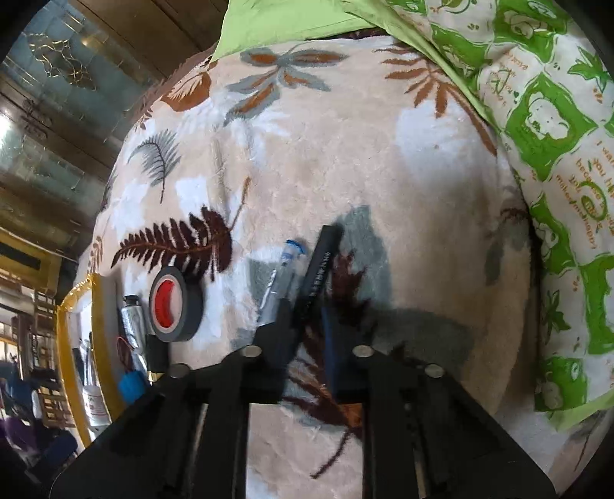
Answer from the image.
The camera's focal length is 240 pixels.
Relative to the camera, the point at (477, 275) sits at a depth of 0.098 meters.
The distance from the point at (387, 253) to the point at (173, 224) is 0.182 meters.
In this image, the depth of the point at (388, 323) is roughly 0.112 meters.
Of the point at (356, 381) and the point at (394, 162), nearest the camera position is the point at (356, 381).
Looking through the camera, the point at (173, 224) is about 0.194 meters away.
